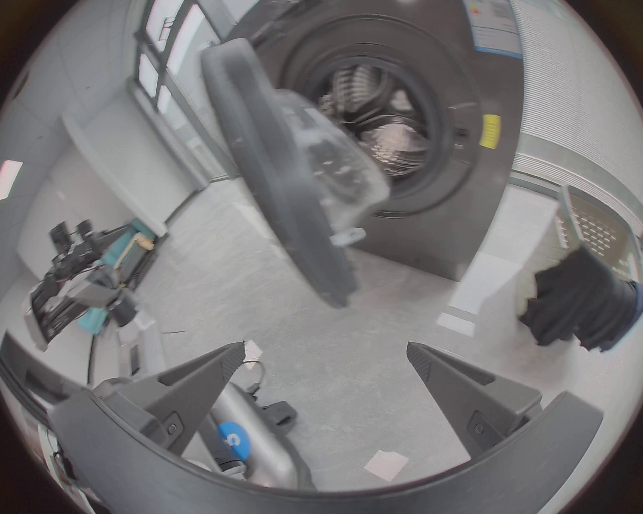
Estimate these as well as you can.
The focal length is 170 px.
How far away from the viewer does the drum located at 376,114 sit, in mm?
488

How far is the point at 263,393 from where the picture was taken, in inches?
20.0

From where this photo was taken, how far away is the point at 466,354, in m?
0.369

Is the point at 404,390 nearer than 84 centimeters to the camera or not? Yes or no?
Yes.

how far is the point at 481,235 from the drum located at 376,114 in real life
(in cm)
51.3

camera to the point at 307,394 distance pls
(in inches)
18.3

